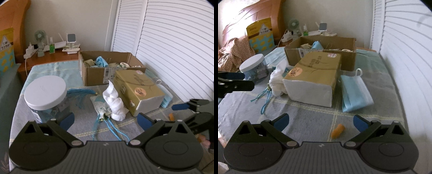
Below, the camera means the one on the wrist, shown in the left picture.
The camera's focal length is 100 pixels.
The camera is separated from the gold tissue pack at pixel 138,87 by 23.7cm.
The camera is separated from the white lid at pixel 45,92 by 17.0cm.
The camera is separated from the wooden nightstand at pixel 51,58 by 57.9cm.
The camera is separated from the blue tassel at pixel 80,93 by 27.8cm.
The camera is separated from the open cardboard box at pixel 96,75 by 29.3cm.
